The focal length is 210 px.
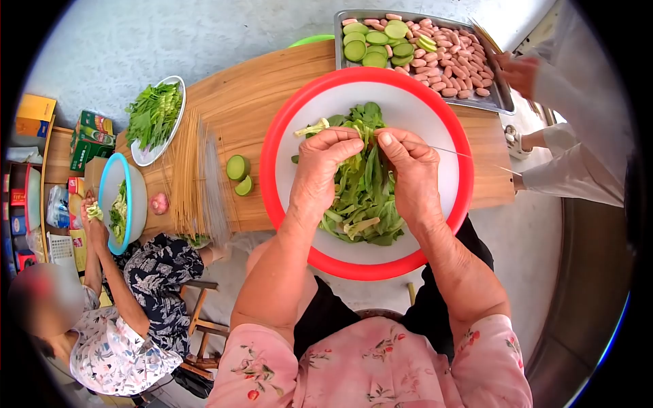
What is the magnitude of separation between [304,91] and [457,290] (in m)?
0.402

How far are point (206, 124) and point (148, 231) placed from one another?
46.6 centimetres

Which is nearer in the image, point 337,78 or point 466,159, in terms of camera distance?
point 466,159

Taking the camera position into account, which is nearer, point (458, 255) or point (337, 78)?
point (458, 255)

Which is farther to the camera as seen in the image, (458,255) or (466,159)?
(466,159)

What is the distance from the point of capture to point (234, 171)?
0.470 metres

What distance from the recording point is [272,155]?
0.357 meters

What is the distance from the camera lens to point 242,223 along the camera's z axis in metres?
0.493

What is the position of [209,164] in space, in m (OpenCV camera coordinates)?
(-0.309, -0.105, 0.507)

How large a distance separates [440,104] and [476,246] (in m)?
0.250

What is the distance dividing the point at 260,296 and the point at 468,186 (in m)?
0.369

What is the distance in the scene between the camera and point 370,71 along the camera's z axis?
0.319m

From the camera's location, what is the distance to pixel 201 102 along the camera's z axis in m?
0.520

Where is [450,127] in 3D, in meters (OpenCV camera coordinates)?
(0.226, -0.132, 0.299)

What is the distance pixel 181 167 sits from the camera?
0.515 metres

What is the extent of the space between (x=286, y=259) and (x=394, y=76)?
35.1cm

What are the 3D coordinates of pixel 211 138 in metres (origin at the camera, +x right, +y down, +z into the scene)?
(-0.311, -0.181, 0.508)

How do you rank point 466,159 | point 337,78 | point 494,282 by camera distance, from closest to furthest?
point 494,282
point 466,159
point 337,78

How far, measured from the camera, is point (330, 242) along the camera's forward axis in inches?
16.78

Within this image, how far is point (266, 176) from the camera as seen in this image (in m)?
0.355

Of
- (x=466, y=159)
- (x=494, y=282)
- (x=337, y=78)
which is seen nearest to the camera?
(x=494, y=282)

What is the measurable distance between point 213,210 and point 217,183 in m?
0.074

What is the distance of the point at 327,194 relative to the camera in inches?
10.59
